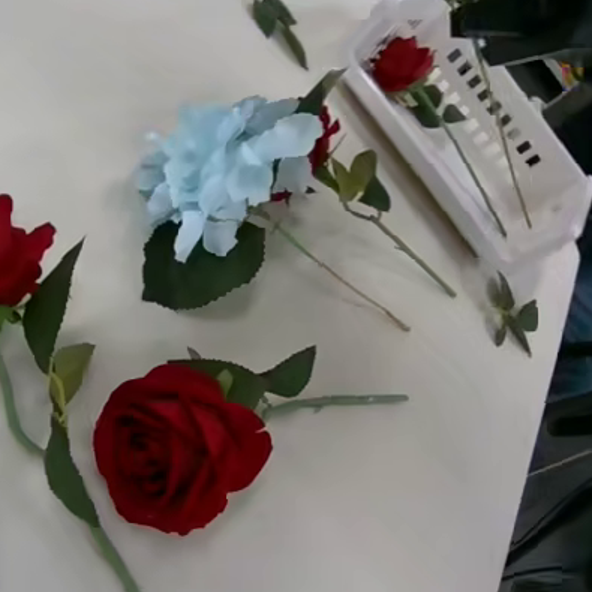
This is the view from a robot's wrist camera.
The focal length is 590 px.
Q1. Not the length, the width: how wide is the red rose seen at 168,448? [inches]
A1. 3.4 inches.

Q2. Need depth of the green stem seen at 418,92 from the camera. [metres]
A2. 0.811 metres.

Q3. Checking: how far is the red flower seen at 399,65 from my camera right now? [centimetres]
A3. 77.3 centimetres.

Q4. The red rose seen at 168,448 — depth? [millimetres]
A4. 302 millimetres.

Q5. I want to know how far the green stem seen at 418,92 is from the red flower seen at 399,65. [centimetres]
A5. 5.7 centimetres.

